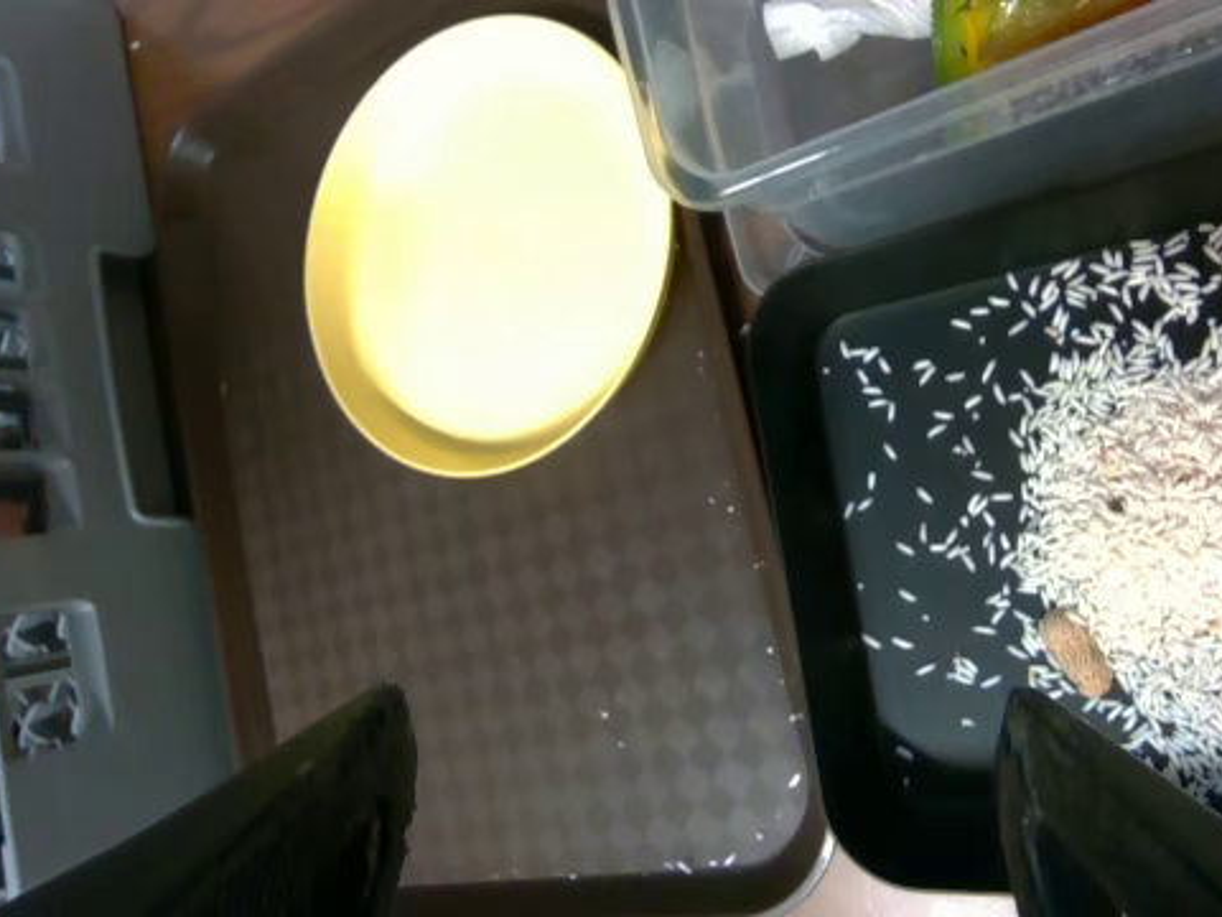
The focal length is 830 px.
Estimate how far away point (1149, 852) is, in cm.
6.6
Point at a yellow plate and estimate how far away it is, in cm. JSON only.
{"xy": [490, 230], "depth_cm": 35.0}
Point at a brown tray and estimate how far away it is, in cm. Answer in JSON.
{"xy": [558, 594], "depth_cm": 33.5}
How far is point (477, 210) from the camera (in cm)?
35.3
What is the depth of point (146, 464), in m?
0.42
